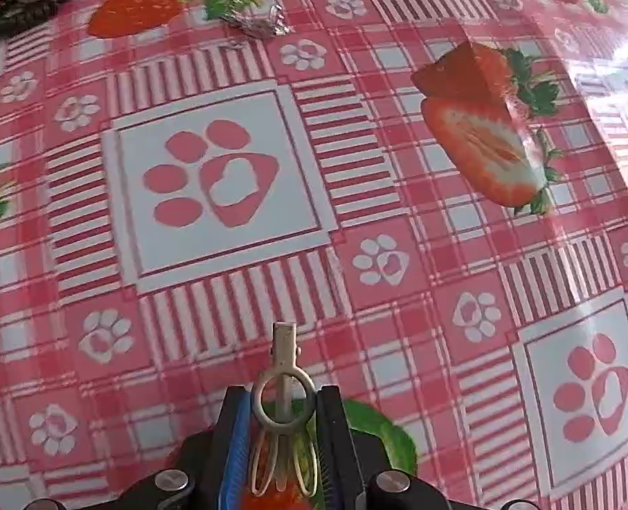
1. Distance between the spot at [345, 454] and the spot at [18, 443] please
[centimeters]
Around 12.0 centimeters, point to point.
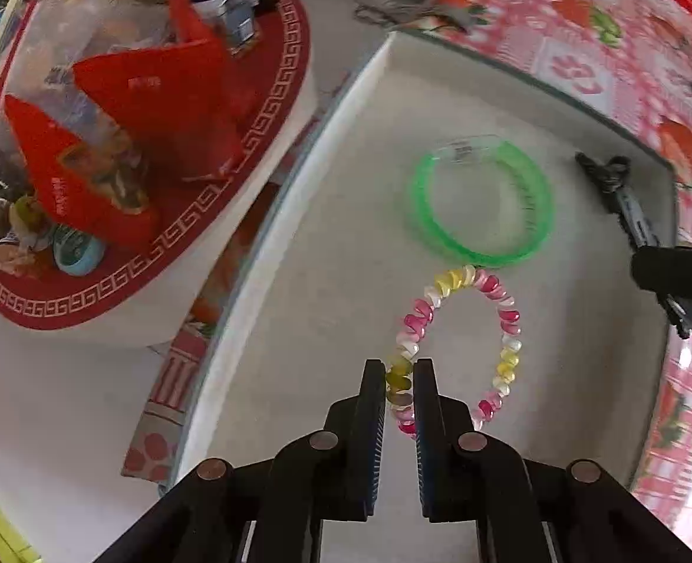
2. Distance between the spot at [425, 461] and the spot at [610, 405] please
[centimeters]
Around 15.7 centimeters, point to point.
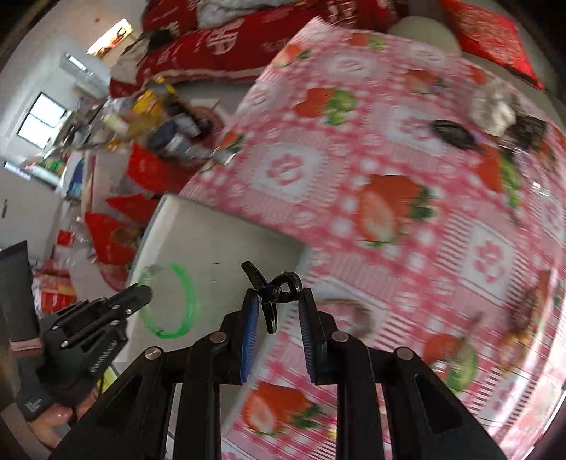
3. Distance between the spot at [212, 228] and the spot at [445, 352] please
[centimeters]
Around 28.7 centimeters, point to point.
